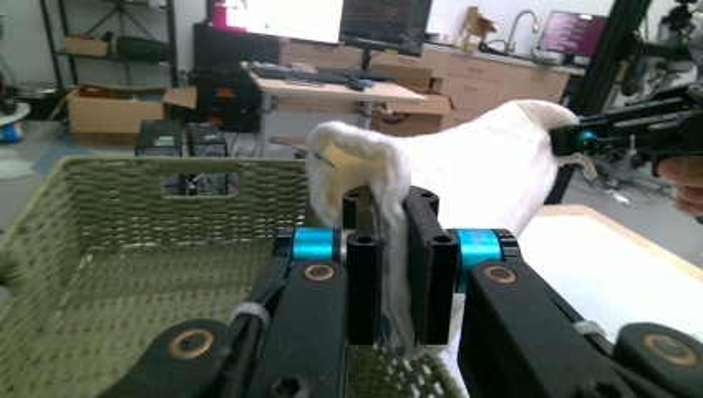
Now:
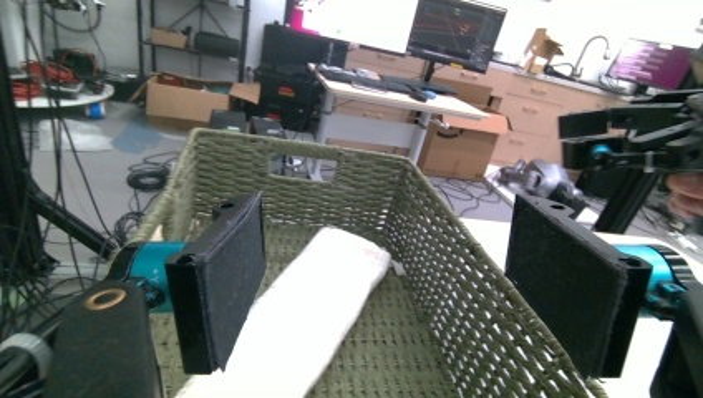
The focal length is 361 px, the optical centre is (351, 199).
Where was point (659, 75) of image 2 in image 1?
[582, 44]
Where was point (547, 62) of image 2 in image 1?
[482, 39]
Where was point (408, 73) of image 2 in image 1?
[347, 63]
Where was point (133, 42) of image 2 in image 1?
[45, 53]
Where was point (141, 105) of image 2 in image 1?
[65, 122]
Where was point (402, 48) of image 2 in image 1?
[334, 39]
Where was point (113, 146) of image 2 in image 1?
[35, 171]
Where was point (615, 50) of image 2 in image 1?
[543, 23]
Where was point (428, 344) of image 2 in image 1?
hidden
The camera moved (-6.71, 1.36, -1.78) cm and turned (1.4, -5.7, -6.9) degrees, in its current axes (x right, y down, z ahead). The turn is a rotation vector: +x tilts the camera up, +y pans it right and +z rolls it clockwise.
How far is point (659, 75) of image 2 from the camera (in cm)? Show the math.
Match in image 1: (582, 44)
Lens distortion: small
Without the rotation = (582, 44) rotated by (-1.4, 5.7, 6.9) degrees = (652, 76)
Parallax in x = 652 − 659 = -7 px, too small to triangulate
Depth ≈ 313.6 cm
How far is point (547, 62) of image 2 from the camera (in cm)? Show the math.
Match in image 1: (482, 39)
Lens distortion: small
Without the rotation = (482, 39) rotated by (-1.4, 5.7, 6.9) degrees = (541, 62)
Parallax in x = 541 − 547 = -6 px, too small to triangulate
Depth ≈ 307.0 cm
